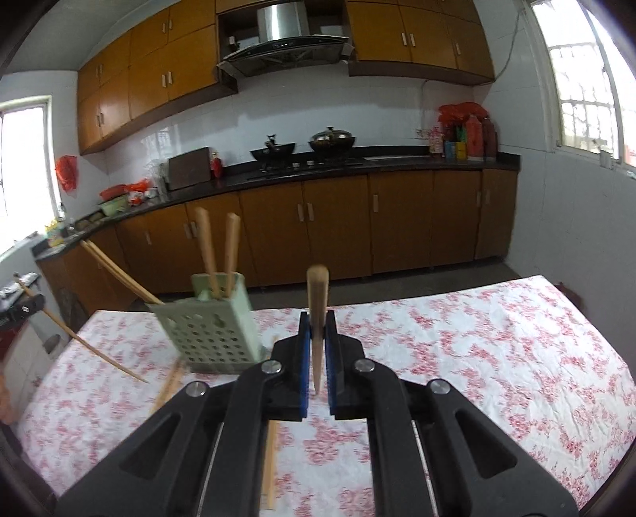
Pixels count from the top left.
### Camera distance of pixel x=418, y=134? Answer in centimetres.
approx. 167.6 cm

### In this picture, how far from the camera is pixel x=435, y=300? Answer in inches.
approx. 17.1 in

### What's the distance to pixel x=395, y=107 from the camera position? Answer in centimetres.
approx. 159.2 cm

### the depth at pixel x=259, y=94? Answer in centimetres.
approx. 156.1 cm

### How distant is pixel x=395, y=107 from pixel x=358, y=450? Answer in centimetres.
approx. 206.2 cm

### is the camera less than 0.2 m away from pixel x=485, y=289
no

